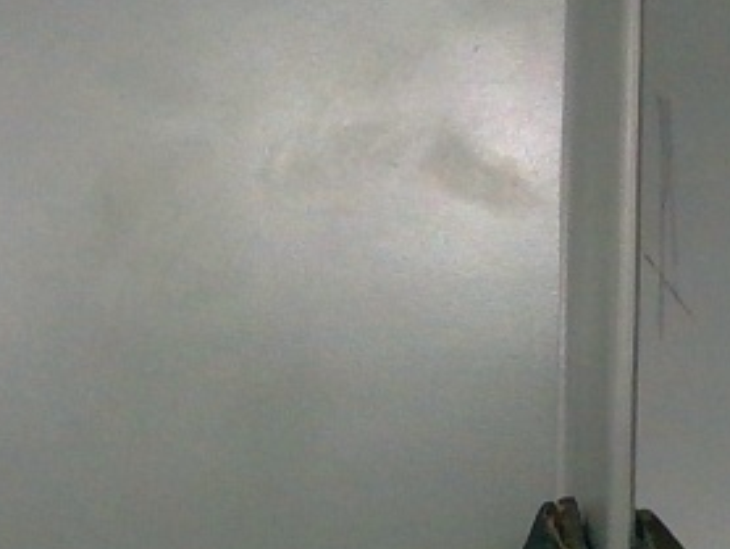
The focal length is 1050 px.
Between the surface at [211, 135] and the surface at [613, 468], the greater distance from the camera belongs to the surface at [211, 135].
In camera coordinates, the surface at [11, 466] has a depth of 128 mm.
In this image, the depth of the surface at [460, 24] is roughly 118 mm.
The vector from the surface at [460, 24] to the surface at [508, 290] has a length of 31 mm.
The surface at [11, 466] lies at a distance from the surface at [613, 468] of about 73 mm.
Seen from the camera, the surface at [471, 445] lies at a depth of 109 mm.
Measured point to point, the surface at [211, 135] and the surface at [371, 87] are 20 mm apart.
